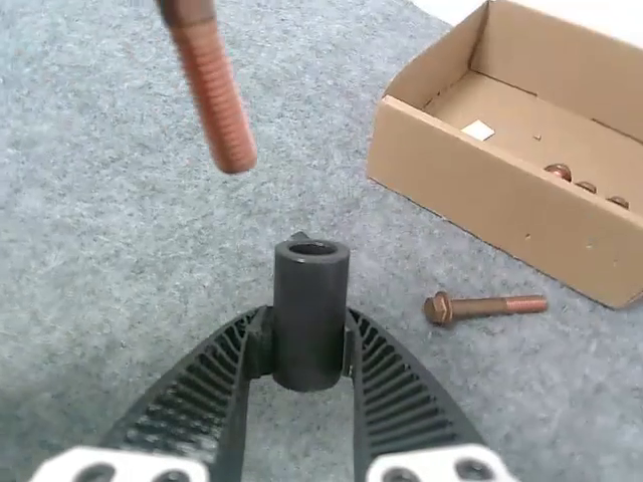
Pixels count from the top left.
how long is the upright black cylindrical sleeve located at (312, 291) approximately 1.6 in
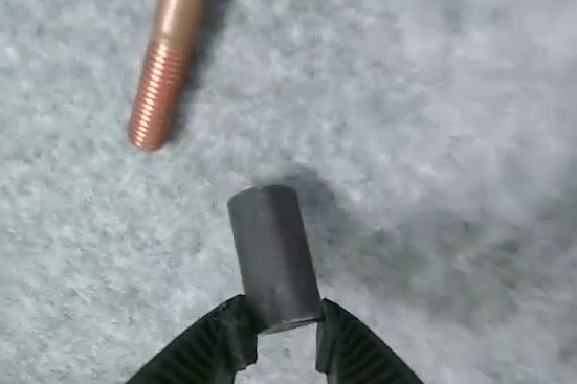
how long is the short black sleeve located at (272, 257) approximately 1.4 in
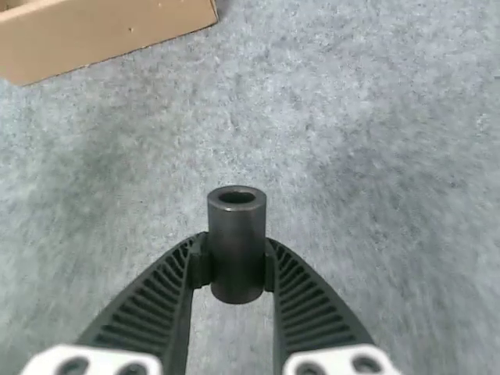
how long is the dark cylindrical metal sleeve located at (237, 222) approximately 1.7 in
